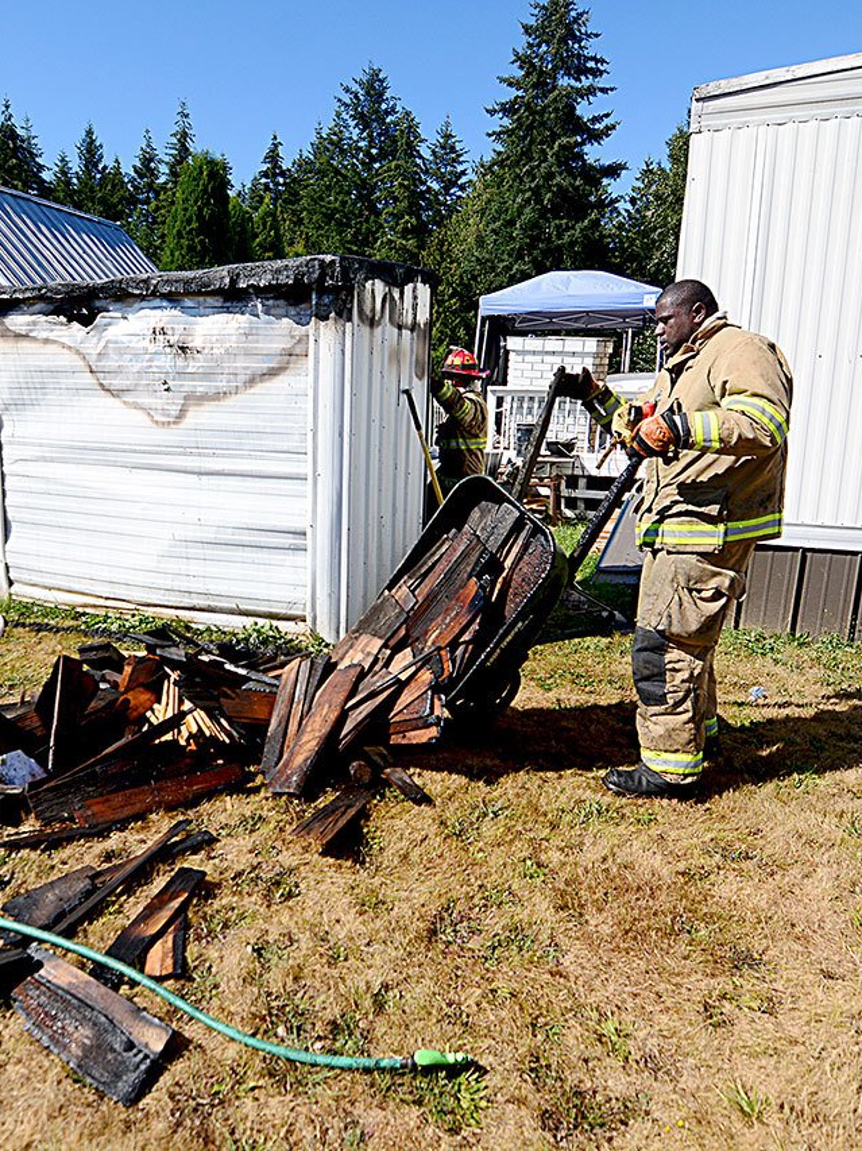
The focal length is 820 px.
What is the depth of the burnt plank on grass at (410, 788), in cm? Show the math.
Edges: (386, 767), (426, 805)
True span: about 26.1 cm
Span in the image = sqrt((426 - 386)^2 + (805 - 767)^2) = 55 px
Depth = focal length * true span / span in the image = 820 * 26.1 / 55 = 389.1 cm
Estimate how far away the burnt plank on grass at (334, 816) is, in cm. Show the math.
Edges: (373, 788), (320, 852)
True span: about 36.5 cm
Span in the image = sqrt((373 - 320)^2 + (852 - 788)^2) = 83 px
Depth = focal length * true span / span in the image = 820 * 36.5 / 83 = 360.6 cm
